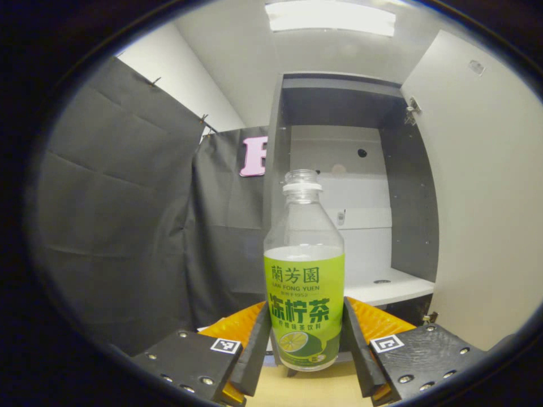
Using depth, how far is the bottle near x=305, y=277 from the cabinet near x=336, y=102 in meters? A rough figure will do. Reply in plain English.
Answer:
They're about 0.58 metres apart.
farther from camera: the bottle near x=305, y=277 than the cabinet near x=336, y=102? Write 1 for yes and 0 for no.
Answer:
0
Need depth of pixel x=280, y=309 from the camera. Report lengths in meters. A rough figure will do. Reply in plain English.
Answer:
Its depth is about 0.11 metres.
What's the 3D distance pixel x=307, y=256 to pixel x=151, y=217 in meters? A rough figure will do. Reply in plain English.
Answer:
Straight line: 0.99 metres.
